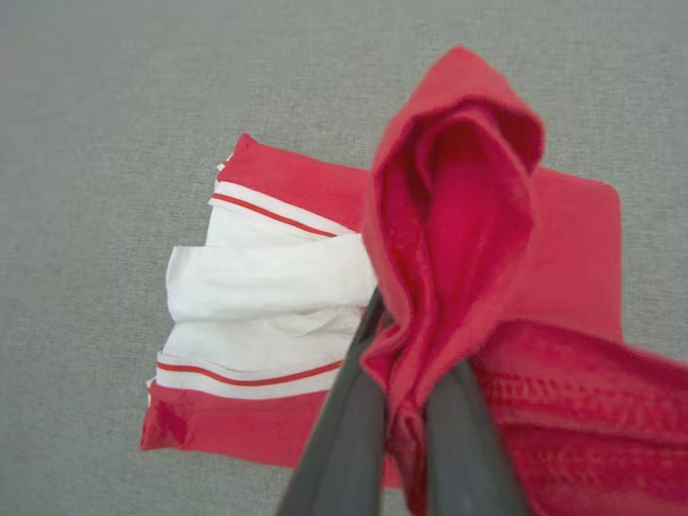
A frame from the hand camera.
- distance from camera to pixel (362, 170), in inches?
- 8.9 in.
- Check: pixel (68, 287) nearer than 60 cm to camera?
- Yes.
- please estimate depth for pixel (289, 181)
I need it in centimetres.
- 23.4 cm.
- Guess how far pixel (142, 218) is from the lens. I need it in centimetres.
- 27.0 cm.
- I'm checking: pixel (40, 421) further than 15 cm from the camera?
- Yes.
